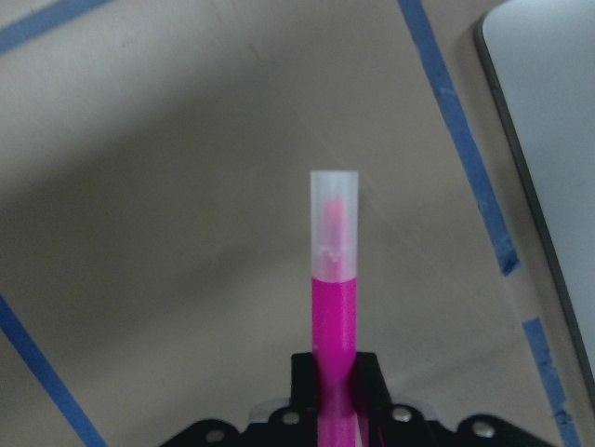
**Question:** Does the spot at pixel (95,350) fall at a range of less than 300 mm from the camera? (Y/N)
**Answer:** Y

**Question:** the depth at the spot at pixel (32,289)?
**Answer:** 21.1 cm

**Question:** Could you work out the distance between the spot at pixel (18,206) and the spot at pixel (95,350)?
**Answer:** 8.0 cm

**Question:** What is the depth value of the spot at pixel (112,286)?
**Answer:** 21.3 cm

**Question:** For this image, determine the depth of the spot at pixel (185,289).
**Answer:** 21.6 cm

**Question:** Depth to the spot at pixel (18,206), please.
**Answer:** 20.2 cm

